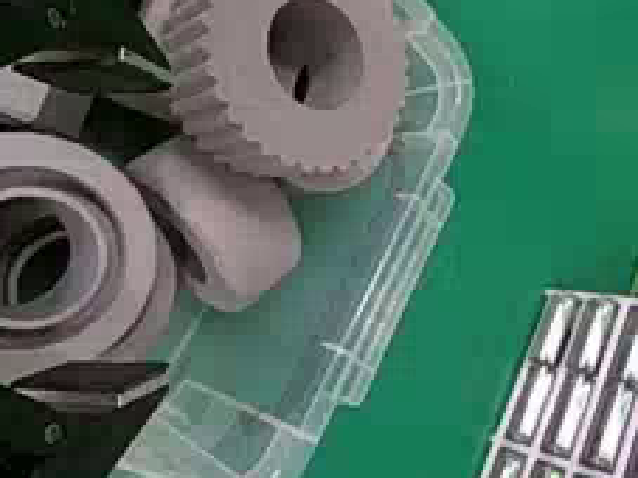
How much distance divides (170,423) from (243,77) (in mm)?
198

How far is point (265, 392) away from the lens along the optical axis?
333mm

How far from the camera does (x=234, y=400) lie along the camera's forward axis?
34.6 centimetres

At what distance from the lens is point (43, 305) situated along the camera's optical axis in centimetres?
29.0

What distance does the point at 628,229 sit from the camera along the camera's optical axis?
0.692 metres

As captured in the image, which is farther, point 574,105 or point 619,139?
point 619,139

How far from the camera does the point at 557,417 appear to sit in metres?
0.525

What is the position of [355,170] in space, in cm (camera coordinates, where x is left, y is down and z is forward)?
(-2.2, -3.9, 34.8)

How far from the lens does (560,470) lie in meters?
0.496

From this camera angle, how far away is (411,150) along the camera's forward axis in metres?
0.358

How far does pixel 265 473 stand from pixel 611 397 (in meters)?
0.343

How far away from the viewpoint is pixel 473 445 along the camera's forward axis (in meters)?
0.558

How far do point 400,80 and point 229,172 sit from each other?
0.320 feet

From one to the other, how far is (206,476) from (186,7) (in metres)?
0.203

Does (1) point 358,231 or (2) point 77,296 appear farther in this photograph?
(1) point 358,231

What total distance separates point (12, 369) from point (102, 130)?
0.160 metres

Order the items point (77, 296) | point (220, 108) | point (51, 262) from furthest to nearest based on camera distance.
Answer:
point (51, 262) → point (77, 296) → point (220, 108)

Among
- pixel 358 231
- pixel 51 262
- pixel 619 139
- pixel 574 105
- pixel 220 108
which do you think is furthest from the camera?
pixel 619 139

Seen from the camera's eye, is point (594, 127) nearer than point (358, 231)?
No

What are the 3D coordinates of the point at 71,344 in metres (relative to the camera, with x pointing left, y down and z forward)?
(0.100, 0.043, 0.273)

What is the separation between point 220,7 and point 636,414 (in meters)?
0.439

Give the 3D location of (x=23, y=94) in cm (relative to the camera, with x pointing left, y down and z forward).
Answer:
(11.8, -5.9, 27.0)

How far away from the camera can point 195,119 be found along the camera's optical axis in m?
0.269
